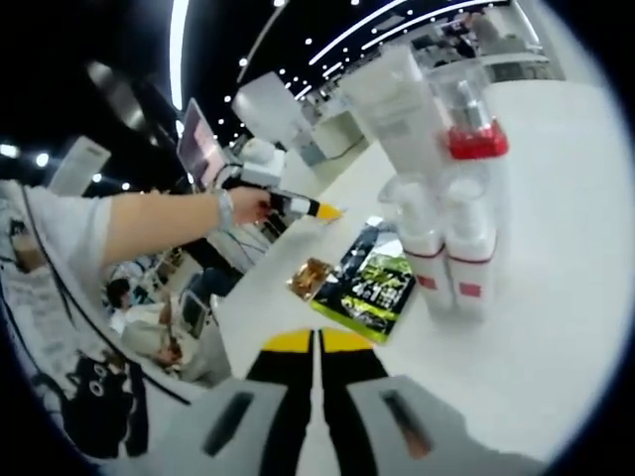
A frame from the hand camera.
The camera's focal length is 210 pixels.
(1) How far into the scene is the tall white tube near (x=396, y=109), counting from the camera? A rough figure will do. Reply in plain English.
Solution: The tall white tube near (x=396, y=109) sits about 105 mm away.
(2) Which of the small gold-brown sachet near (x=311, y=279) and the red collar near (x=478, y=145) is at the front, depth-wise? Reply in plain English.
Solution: Looks like the red collar.
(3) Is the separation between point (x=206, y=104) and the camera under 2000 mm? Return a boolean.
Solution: False
